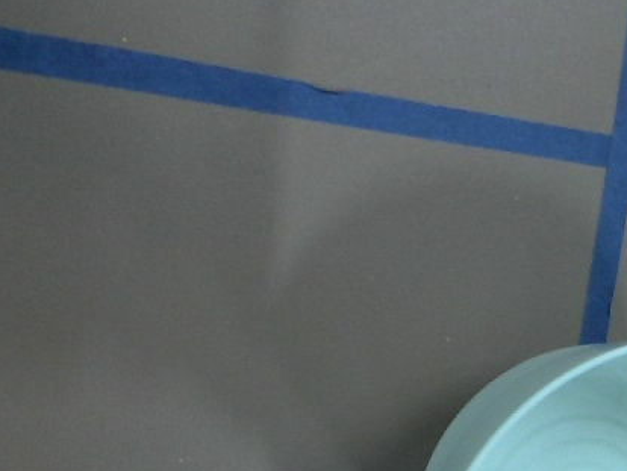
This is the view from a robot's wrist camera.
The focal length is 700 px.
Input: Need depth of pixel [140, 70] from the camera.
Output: 18.1 cm.
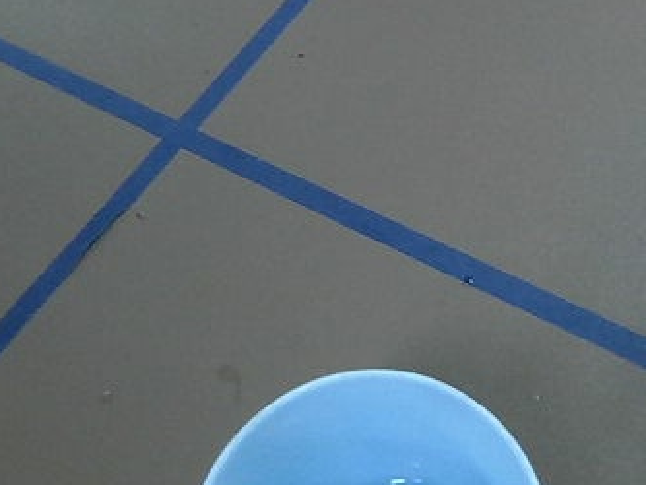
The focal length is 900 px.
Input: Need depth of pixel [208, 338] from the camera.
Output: 31.4 cm.
